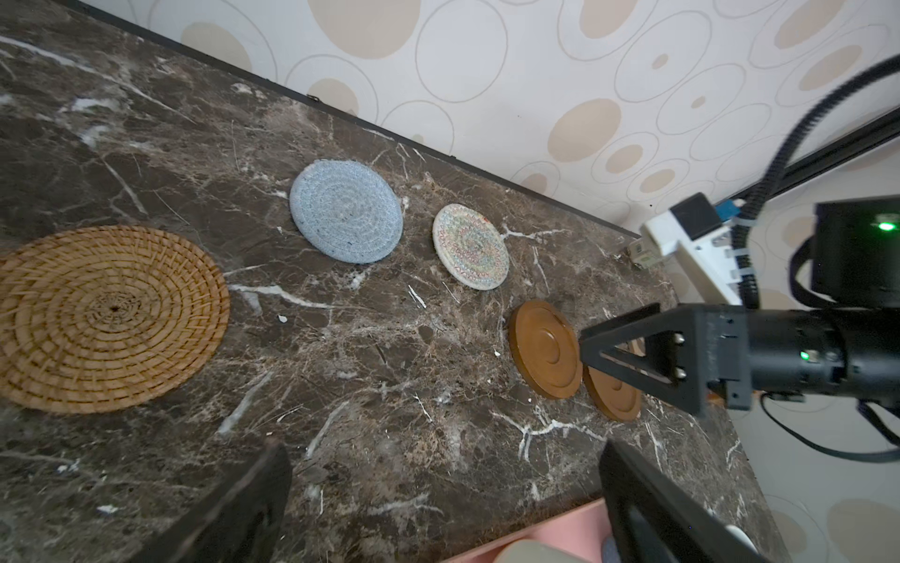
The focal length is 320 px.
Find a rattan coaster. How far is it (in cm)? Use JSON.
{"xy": [114, 298], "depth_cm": 18.7}
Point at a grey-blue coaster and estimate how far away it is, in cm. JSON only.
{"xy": [345, 206], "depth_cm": 29.6}
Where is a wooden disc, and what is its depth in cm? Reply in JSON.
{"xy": [542, 335], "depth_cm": 37.4}
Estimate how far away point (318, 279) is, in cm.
26.1
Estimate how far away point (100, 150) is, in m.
0.216
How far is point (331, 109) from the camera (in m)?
0.363
